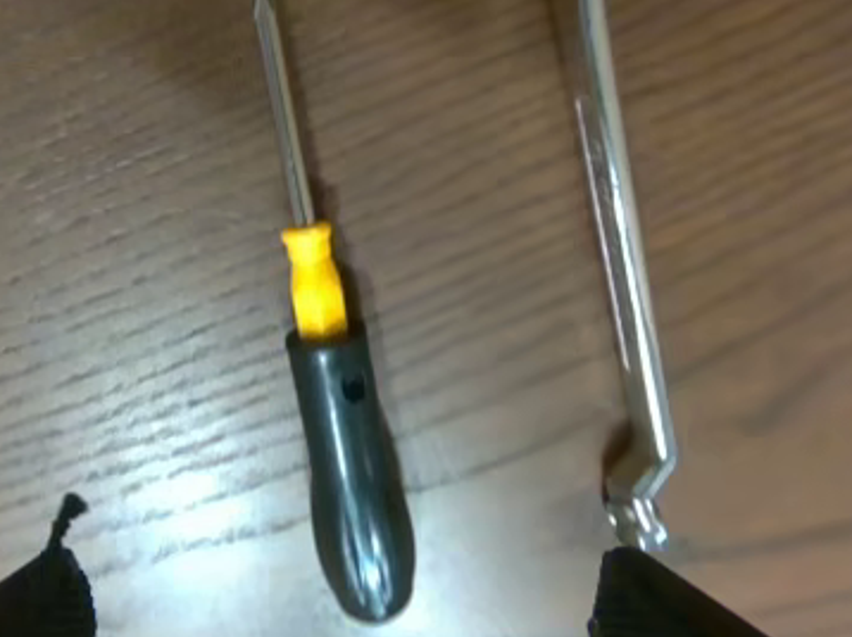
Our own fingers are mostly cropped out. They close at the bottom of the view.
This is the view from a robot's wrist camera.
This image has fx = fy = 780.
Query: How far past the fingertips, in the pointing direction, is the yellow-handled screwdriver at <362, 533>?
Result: 69 mm
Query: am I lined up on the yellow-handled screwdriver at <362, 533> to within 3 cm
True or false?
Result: false
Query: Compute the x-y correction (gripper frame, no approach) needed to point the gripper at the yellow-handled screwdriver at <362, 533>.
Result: right: 5 mm and down: 45 mm
